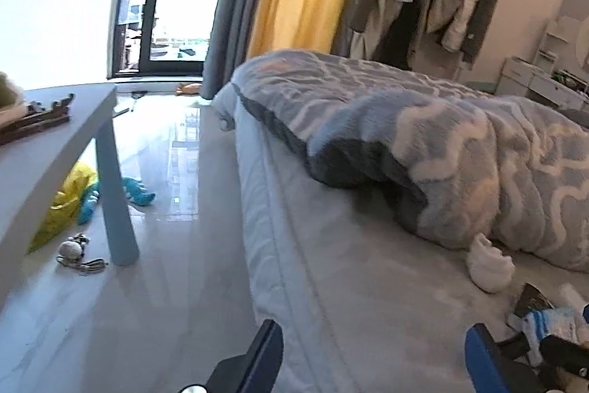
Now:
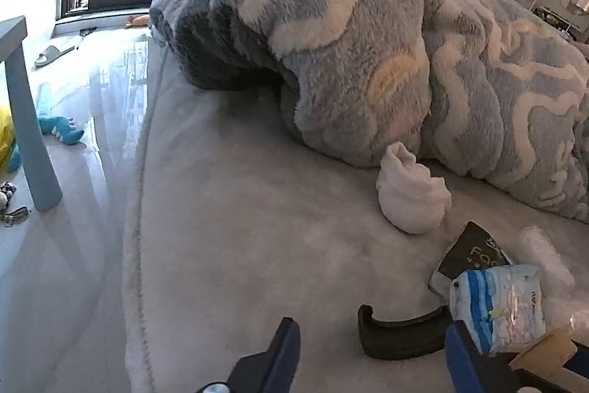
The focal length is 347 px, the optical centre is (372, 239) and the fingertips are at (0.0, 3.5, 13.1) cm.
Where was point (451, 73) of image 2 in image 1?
[511, 182]
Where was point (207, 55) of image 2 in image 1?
[352, 169]
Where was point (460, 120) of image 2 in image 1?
[517, 214]
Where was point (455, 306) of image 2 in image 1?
[526, 332]
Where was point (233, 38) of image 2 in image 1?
[382, 165]
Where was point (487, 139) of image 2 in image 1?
[534, 226]
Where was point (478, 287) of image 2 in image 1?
[539, 320]
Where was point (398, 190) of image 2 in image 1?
[484, 265]
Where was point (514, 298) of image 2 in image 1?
[559, 327]
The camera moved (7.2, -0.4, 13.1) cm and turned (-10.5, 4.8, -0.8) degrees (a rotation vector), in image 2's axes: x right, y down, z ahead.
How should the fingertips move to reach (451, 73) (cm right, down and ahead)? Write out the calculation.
In image 1: (511, 182)
Lens distortion: too large to triangulate
Depth by eye ≈ 25.2 cm
Right of the camera ≈ 6.3 cm
Down from the camera ≈ -13.4 cm
Offset = (right, down, depth) − fingertips = (6.3, -13.4, 25.2) − (0.0, 3.5, 13.1) = (6.3, -16.9, 12.1) cm
Between the fingers? no
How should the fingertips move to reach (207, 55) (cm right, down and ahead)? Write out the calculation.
In image 1: (352, 169)
Lens distortion: too large to triangulate
Depth by eye ≈ 21.4 cm
Right of the camera ≈ -12.5 cm
Down from the camera ≈ -13.8 cm
Offset = (right, down, depth) − fingertips = (-12.5, -13.8, 21.4) − (0.0, 3.5, 13.1) = (-12.5, -17.3, 8.3) cm
Between the fingers? no
